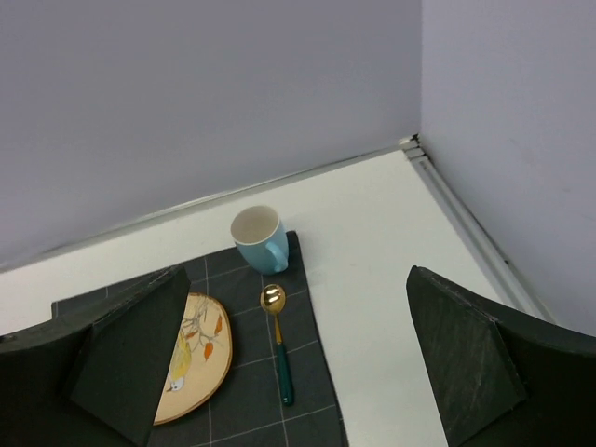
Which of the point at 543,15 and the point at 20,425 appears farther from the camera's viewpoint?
the point at 543,15

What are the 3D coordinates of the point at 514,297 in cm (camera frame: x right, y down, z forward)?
(30.7, 10.5, 50.8)

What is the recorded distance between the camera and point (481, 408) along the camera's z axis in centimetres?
8.7

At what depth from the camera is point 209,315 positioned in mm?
585

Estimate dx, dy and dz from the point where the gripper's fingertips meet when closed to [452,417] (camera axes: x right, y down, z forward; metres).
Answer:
(0.045, 0.035, -0.045)

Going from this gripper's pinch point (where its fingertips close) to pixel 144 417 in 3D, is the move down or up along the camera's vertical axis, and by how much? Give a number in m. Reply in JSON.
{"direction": "down", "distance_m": 0.038}

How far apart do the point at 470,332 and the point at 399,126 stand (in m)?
0.722

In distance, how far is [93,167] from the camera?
704mm

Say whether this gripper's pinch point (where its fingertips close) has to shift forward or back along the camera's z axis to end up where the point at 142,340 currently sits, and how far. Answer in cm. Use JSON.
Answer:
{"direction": "back", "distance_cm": 4.2}

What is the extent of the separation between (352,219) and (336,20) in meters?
0.329

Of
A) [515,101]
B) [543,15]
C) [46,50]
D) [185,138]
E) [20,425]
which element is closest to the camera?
[20,425]

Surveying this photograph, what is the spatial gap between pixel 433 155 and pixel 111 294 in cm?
67.1

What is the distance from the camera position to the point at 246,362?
1.733 ft

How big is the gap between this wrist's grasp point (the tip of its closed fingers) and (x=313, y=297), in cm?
43.7

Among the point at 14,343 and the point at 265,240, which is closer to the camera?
the point at 14,343

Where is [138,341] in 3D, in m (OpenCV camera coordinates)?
(-0.045, 0.034, 0.105)

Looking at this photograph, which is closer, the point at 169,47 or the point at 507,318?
the point at 507,318

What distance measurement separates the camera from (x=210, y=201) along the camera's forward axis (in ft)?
2.589

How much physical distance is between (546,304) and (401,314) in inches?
7.82

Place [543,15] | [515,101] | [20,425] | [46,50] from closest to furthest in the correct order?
[20,425]
[543,15]
[515,101]
[46,50]

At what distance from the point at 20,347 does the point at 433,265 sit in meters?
0.563

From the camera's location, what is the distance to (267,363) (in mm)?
520

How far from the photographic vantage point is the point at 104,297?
0.669 m

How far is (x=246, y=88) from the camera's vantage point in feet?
2.105

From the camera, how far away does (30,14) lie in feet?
1.656

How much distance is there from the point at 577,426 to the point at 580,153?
408mm

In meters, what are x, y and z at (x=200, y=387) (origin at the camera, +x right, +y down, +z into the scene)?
(-0.131, 0.231, 0.509)
